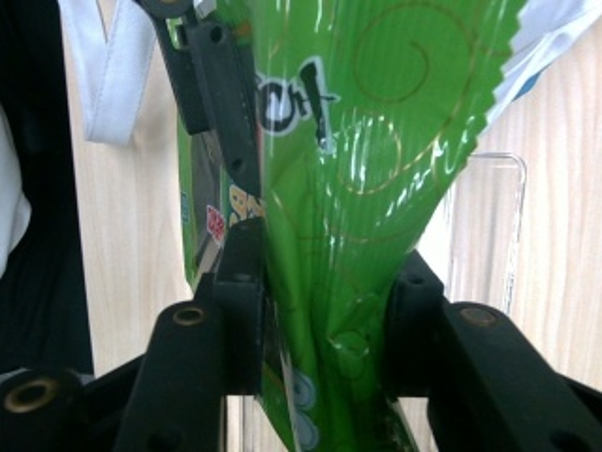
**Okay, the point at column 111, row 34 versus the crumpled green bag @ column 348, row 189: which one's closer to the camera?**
crumpled green bag @ column 348, row 189

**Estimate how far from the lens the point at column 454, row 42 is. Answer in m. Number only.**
0.064

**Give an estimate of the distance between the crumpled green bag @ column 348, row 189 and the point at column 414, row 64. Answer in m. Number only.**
0.022

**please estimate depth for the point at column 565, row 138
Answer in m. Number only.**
0.304

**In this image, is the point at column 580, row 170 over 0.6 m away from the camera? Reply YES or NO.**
NO

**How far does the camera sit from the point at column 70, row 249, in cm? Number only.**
36.4

